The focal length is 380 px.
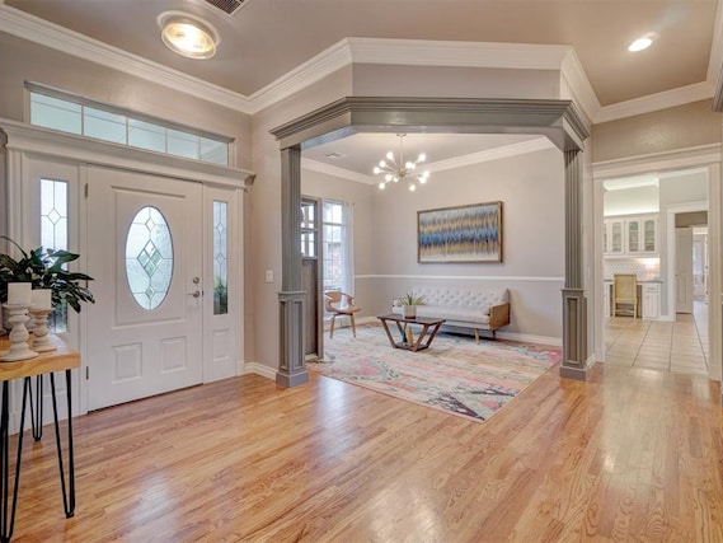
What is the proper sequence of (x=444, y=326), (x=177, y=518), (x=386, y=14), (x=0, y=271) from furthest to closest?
(x=444, y=326) > (x=386, y=14) > (x=0, y=271) > (x=177, y=518)

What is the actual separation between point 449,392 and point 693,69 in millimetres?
3739

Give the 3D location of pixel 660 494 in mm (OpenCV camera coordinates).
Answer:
(1587, 1181, 1954)

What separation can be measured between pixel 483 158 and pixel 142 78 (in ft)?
16.0

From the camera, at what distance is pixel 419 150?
20.1 feet

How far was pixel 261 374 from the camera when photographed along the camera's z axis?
420 cm

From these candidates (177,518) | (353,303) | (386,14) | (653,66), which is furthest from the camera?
(353,303)

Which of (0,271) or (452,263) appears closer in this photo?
(0,271)

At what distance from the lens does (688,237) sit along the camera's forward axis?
28.4 feet

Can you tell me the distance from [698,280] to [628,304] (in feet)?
23.8

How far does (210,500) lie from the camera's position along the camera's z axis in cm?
203

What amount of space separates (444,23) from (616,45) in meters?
1.50

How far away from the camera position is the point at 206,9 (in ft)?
8.99

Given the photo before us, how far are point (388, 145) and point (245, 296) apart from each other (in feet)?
10.5

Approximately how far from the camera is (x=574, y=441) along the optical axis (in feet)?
8.36

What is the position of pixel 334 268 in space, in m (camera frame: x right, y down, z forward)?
(-0.52, -0.05, 7.61)

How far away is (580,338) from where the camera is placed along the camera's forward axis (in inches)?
152

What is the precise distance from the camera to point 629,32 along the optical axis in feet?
9.46

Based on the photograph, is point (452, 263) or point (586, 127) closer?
point (586, 127)

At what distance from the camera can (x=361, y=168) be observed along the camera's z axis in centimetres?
726

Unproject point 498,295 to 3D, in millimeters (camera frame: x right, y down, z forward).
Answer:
(2225, 390, 6053)

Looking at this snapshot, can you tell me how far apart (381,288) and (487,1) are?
580 cm

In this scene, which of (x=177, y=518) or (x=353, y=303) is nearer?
(x=177, y=518)
